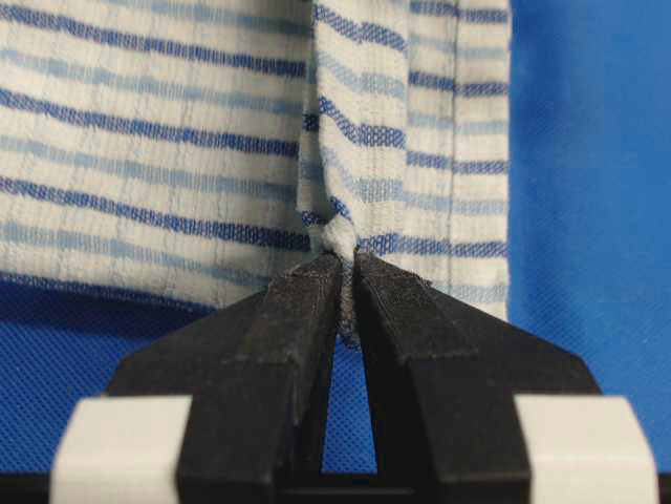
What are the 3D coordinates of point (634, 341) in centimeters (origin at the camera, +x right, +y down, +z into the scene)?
(9.6, 2.9, 20.4)

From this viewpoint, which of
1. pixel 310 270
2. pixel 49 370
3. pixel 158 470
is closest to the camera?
pixel 158 470

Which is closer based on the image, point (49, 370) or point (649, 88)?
point (49, 370)

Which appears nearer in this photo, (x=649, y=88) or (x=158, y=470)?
(x=158, y=470)

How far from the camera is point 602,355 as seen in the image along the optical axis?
0.20 metres

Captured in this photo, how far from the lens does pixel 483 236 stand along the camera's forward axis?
0.19 meters

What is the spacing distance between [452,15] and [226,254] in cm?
10.8

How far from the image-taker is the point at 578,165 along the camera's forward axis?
0.22 metres

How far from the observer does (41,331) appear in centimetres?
18.4

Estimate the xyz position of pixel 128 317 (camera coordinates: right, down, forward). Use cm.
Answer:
(-5.5, 2.0, 18.7)

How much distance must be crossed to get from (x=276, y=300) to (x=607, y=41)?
7.29 inches

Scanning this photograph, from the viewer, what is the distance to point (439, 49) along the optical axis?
21.4 centimetres

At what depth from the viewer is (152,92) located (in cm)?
20.2

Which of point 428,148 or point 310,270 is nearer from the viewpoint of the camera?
point 310,270

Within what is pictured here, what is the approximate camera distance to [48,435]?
175 mm

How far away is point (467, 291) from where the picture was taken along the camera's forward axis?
0.19 m

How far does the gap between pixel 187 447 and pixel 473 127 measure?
0.531 ft

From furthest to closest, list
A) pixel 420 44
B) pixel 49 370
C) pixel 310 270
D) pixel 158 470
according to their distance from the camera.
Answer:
pixel 420 44
pixel 49 370
pixel 310 270
pixel 158 470

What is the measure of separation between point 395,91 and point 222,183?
0.06 meters

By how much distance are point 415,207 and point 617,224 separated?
0.229ft

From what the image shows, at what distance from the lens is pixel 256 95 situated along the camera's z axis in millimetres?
205

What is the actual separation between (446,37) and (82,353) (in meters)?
0.15

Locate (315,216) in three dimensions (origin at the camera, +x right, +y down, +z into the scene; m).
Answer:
(-0.002, -0.008, 0.177)
